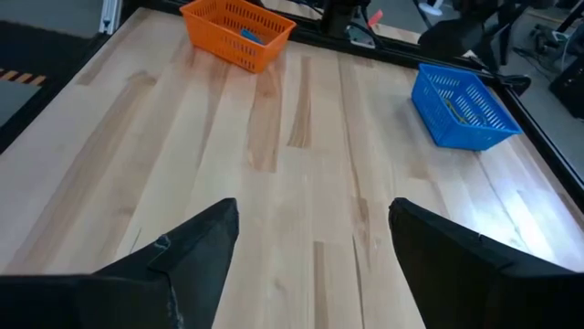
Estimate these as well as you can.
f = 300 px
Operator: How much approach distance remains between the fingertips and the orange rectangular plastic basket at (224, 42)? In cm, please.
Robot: 39.1 cm.
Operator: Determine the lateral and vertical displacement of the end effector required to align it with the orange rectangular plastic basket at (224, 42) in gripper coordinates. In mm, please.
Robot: Move the gripper 113 mm to the left and 67 mm up.
